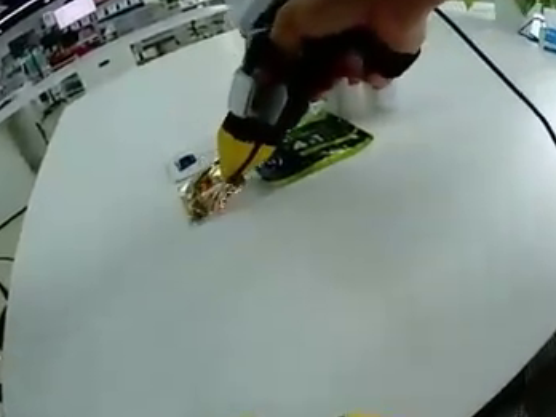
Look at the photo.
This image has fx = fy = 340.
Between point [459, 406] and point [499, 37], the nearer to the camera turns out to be point [459, 406].
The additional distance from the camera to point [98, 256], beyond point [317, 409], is 12.0 cm.
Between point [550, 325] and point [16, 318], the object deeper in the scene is point [16, 318].
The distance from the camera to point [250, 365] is 16.8 cm.
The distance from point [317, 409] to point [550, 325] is 14.9 cm.
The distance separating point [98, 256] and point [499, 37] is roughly 96.9 cm.
